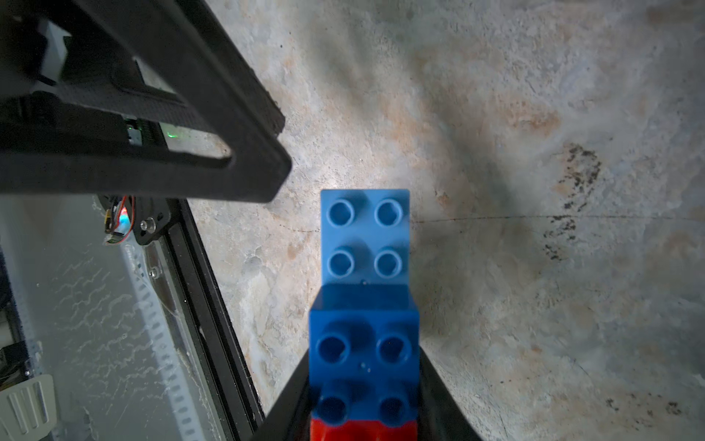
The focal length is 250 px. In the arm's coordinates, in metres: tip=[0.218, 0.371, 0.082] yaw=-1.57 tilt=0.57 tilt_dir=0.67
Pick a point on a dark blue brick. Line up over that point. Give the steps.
Dark blue brick: pixel (364, 355)
Spot straight below the gripper: (358, 359)
Error right in the picture ≈ 0.010 m
Error up in the picture ≈ 0.014 m
Picture right, in the arm's axes = (cos(yaw), sin(yaw)) = (cos(-1.57), sin(-1.57)) = (0.001, -1.000)
Picture up, in the arm's axes = (-sin(yaw), cos(yaw)) = (1.000, 0.001)
Move = error right × picture right + error up × picture up = 0.010 × (0.001, -1.000) + 0.014 × (1.000, 0.001) = (0.014, -0.010) m
Target = tip + move = (0.218, 0.371) + (0.014, -0.010) = (0.232, 0.361) m
Length of the move = √(0.014² + (-0.010)²) = 0.017 m
Already lined up (within 0.02 m)? 0.017 < 0.02, so yes
